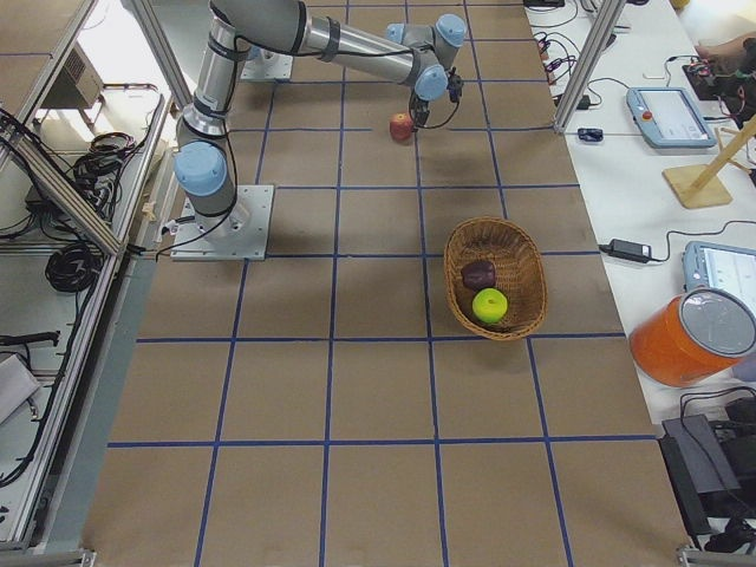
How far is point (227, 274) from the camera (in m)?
1.155
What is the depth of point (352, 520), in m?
0.872
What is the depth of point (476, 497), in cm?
89.2
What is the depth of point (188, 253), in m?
1.177
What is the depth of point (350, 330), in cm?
107.9
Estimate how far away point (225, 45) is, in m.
0.919
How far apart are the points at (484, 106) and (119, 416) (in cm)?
138.5
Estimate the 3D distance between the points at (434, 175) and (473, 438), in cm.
76.0
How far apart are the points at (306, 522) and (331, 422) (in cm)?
19.8
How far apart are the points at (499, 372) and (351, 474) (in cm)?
40.4
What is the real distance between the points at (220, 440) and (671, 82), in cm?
194.7
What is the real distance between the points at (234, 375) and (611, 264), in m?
1.068
